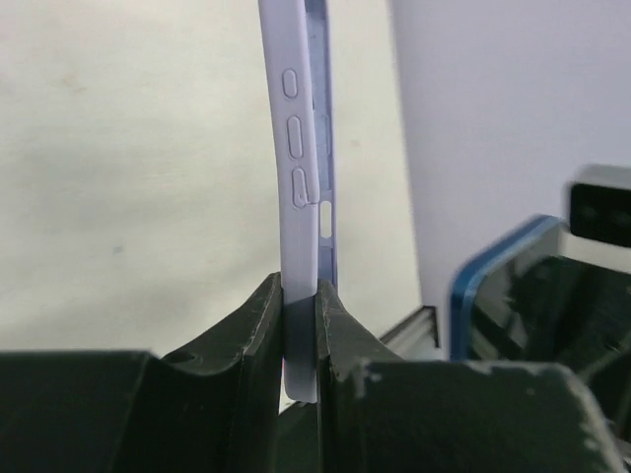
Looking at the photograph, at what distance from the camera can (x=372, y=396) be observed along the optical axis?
0.107ft

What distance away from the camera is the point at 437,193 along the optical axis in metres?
0.757

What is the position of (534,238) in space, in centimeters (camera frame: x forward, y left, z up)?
(14.3, -8.2, 0.1)

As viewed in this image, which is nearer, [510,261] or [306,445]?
[510,261]

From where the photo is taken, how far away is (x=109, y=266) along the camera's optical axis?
30.4 cm

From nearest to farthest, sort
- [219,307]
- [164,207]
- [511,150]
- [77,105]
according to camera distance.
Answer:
[77,105] → [164,207] → [219,307] → [511,150]

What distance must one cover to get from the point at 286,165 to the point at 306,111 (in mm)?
17

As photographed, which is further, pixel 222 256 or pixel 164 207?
pixel 222 256

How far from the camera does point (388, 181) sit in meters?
0.681

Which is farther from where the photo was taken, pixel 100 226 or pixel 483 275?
pixel 100 226

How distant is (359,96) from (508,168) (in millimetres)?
296

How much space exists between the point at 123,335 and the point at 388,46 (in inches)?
25.59

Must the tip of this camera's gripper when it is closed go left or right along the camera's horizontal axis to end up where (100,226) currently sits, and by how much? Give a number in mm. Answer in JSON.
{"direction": "left", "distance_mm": 161}

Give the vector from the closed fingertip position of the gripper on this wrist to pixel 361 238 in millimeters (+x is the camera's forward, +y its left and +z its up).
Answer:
(453, -79, 20)

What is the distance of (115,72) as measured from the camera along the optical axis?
1.022 ft

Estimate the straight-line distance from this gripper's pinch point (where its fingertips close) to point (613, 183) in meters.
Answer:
0.189

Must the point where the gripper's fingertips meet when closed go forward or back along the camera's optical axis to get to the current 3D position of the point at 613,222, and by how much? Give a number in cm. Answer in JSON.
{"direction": "forward", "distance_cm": 7.0}

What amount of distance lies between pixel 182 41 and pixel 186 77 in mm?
33

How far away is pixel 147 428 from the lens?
36 mm

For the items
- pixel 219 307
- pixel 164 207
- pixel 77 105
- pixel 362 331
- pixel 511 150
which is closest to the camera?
pixel 362 331

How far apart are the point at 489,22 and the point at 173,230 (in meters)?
0.636

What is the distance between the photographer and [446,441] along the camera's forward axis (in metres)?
0.030

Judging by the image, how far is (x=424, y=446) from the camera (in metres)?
0.030

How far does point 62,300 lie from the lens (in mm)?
276

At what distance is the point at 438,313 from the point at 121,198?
67.6 cm

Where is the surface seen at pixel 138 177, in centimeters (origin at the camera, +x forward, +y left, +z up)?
(32.4, 14.7, 5.3)

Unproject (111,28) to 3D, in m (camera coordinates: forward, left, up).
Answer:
(0.310, 0.163, 0.172)
